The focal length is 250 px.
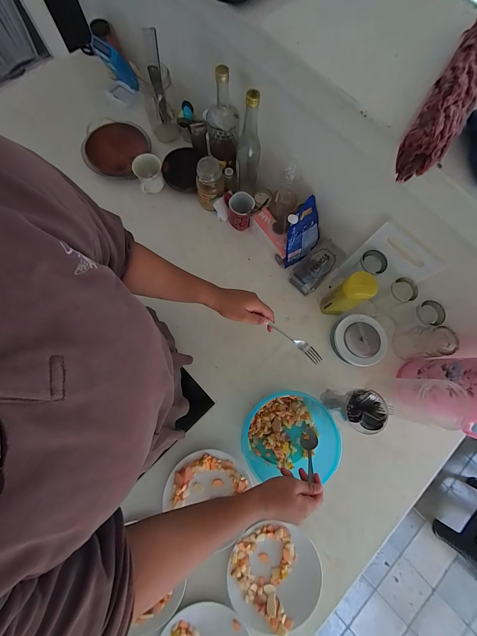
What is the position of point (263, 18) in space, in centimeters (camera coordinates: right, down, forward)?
(4.4, -51.5, 42.8)

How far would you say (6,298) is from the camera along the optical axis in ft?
0.582

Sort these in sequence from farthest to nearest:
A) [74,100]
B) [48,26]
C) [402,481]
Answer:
1. [74,100]
2. [48,26]
3. [402,481]

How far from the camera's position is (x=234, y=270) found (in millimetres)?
726

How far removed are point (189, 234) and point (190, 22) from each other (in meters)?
0.427

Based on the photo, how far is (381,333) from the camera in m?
0.646

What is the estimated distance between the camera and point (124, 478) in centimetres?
24.1

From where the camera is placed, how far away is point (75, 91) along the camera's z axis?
1.456 meters

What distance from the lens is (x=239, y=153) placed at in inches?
24.99

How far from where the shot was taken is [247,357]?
0.667 metres

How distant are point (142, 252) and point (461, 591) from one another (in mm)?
2004

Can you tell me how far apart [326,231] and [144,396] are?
61.2 centimetres

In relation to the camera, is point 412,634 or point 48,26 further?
point 48,26

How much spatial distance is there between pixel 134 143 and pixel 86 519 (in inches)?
34.67

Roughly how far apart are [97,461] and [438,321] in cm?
63.1

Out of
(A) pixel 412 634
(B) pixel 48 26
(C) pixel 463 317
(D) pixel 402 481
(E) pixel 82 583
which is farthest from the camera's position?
(B) pixel 48 26

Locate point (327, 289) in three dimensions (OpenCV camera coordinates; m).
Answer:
(0.253, -0.081, 0.711)

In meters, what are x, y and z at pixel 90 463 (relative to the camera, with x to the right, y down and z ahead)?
(-0.124, 0.122, 0.209)

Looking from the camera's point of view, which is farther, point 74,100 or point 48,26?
point 74,100

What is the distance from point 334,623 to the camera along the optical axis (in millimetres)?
1152

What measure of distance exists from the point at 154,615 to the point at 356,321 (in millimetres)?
783

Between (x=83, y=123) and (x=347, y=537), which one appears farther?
(x=83, y=123)

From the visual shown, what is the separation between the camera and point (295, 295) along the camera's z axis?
70.2 centimetres
